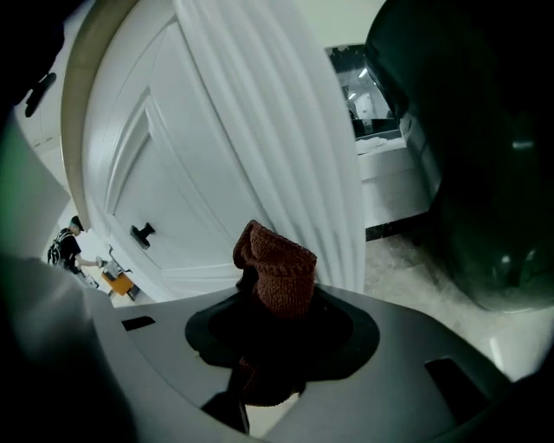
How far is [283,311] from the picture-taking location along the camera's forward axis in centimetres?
7.2

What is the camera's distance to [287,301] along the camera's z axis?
0.235 ft

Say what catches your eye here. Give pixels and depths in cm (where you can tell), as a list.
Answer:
- white panel (172, 190)
- cloth (280, 270): 7.3 cm

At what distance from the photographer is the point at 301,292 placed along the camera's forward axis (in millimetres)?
73

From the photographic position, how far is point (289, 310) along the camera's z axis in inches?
2.84

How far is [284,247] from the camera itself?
0.082m

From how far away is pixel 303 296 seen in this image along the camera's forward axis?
0.239ft

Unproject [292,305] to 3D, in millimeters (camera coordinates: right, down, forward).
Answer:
(7, 53, 72)

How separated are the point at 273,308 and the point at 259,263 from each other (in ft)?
0.099

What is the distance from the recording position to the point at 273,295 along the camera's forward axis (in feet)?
0.236

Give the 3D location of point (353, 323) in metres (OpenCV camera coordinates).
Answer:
(0.036, 0.052, 0.050)

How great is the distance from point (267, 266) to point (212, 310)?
40 mm

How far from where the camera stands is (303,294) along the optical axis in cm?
7.3
